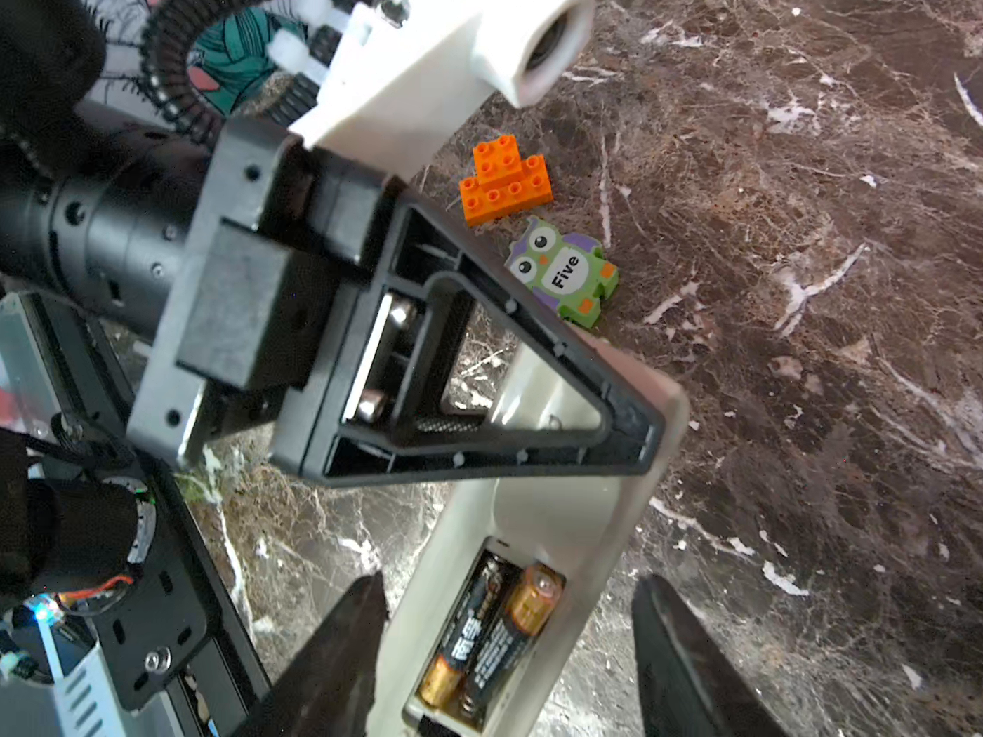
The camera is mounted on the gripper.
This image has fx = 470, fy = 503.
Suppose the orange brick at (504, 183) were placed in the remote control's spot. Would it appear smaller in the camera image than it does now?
no
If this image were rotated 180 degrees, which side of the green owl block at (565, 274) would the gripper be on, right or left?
right
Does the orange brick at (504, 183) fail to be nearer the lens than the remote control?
yes
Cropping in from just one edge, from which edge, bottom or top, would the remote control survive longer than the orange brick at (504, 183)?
top
